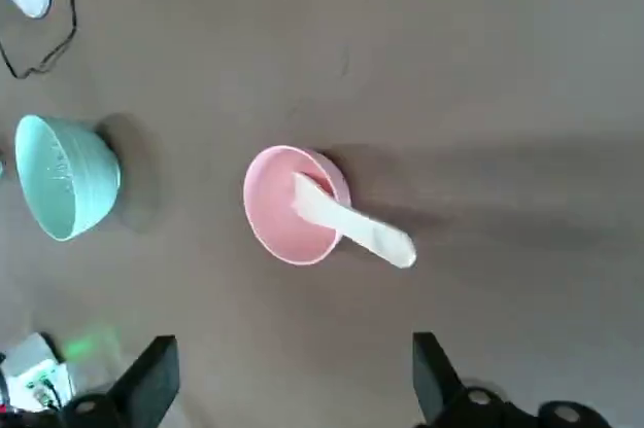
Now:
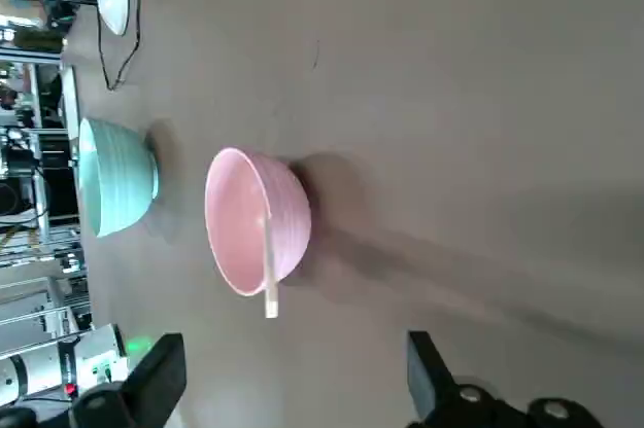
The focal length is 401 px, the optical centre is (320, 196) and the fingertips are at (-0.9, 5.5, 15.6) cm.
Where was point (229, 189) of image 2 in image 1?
[272, 180]
